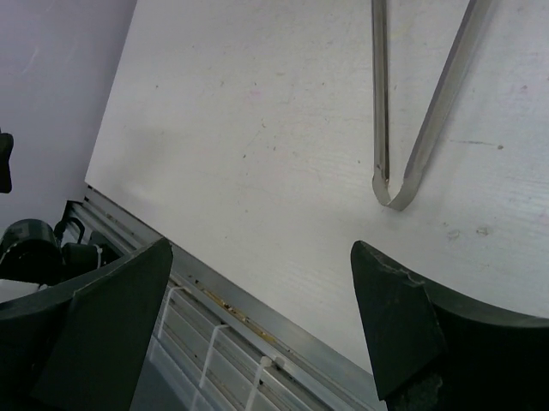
Question: In this picture, how far from the camera is the spot at 161,371, in cm? Digits only.
Answer: 38.5

Question: How far is the spot at 477,174 to the spot at 268,332, in cm? Digits only.
Answer: 19.9

Question: How far apart are the spot at 161,371 and the spot at 416,191 in real space, point to point, in cm? Digits only.
Answer: 34.3

Question: depth from camera for the spot at 521,359
Give it in cm. Digits only.
Answer: 5.1

